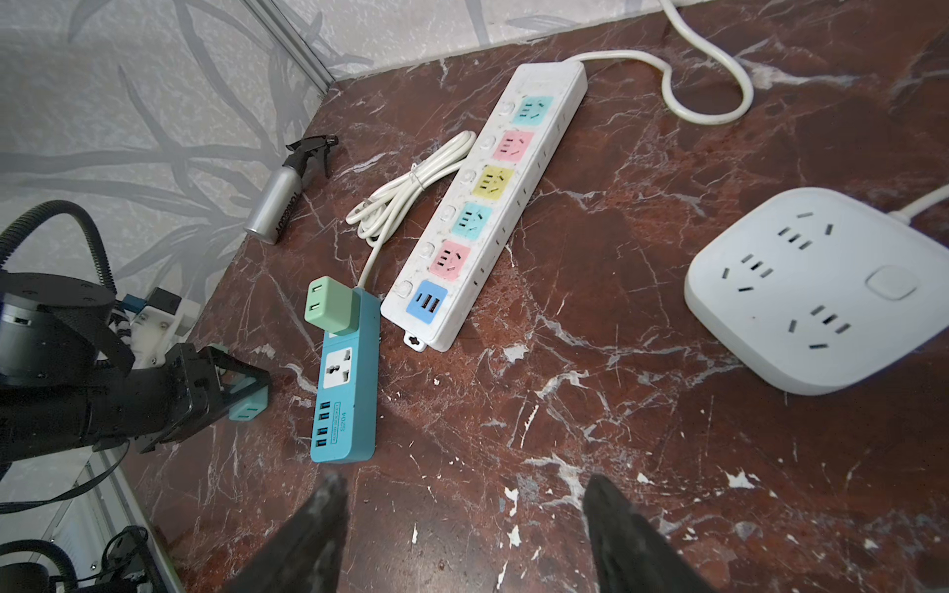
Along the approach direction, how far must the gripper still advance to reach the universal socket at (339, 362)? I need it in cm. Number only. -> 21.0
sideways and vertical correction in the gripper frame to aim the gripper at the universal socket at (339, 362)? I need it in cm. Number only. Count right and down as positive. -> -11.8, 11.5
